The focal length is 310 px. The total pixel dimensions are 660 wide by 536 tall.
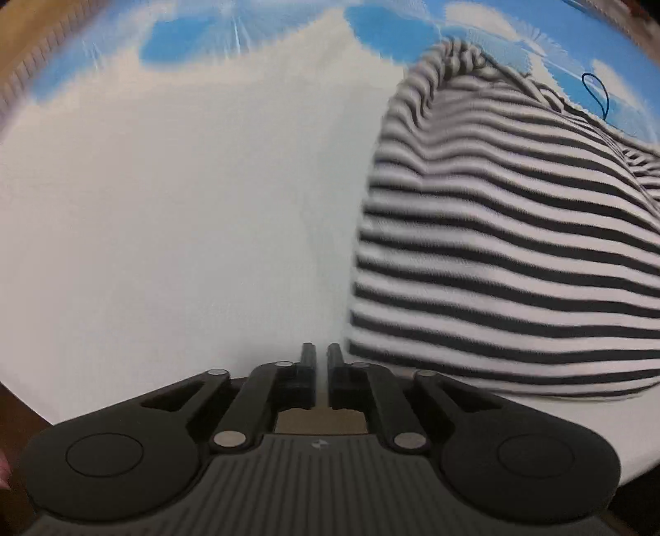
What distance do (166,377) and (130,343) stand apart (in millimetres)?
41

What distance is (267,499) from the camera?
0.043 metres

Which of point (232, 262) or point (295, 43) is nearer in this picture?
point (232, 262)

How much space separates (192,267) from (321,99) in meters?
0.186

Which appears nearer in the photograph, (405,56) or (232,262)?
(232,262)

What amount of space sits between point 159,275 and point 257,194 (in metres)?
0.098

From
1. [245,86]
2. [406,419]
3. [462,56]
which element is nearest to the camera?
[406,419]

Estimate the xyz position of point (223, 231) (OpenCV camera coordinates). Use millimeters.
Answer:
(-75, -34, 219)

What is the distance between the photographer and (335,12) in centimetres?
30.1

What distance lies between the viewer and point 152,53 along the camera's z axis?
0.295m

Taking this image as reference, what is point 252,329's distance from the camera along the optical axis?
0.201m

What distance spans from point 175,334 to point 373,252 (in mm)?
152

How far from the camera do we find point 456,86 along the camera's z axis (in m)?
0.203

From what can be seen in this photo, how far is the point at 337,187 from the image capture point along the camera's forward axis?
22.5 centimetres

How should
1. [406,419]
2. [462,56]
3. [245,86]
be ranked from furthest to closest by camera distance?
1. [245,86]
2. [462,56]
3. [406,419]

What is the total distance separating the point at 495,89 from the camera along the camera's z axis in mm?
187

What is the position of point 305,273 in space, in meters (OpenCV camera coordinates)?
(-0.013, -0.002, 0.209)

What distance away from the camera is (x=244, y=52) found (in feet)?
0.912

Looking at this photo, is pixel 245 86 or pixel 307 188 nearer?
pixel 307 188

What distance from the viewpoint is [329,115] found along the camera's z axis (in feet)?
0.803

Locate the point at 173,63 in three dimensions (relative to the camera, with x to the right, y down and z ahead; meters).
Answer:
(-0.190, -0.269, 0.283)

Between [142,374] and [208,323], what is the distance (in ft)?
0.231

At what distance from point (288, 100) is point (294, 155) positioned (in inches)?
2.71
